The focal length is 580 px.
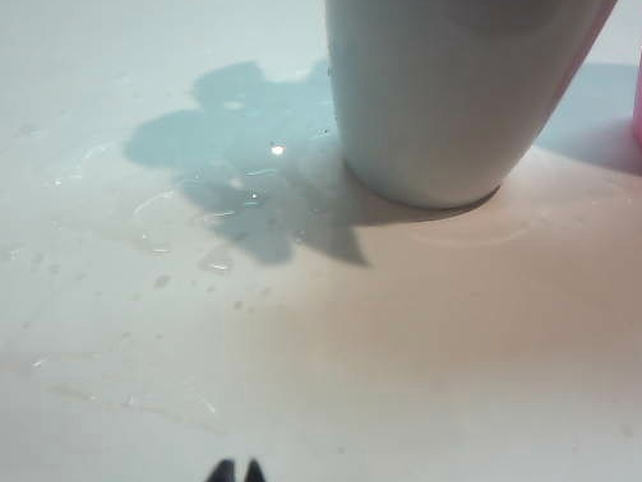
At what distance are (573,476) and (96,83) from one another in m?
0.342

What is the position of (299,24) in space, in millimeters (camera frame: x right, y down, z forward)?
(-17, -167, 452)

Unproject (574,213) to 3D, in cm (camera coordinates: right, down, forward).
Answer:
(13.2, -1.4, 31.0)

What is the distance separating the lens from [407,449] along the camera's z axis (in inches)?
8.25

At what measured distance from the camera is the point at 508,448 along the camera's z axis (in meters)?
0.213

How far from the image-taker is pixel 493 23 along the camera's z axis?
0.212m

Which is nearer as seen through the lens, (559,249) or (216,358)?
(216,358)

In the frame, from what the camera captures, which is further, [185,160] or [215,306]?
[185,160]

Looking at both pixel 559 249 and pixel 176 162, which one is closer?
pixel 559 249

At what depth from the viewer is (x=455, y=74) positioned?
0.758 ft

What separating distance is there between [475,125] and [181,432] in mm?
173

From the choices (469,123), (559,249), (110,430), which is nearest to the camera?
(110,430)

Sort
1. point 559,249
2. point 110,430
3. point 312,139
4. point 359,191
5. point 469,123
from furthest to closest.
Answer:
point 312,139
point 359,191
point 559,249
point 469,123
point 110,430

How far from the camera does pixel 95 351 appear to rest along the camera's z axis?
0.229 m

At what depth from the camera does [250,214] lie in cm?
29.3

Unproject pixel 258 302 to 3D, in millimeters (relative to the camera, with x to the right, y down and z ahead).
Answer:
(-27, 27, 253)

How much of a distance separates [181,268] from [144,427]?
79 mm

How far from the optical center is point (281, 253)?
0.902 ft

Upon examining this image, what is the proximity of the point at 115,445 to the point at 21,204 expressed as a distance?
14.7 centimetres

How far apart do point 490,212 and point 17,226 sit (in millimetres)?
237

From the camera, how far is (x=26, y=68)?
0.382 m

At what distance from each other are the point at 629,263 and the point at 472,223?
0.245 feet

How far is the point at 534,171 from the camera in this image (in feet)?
1.096
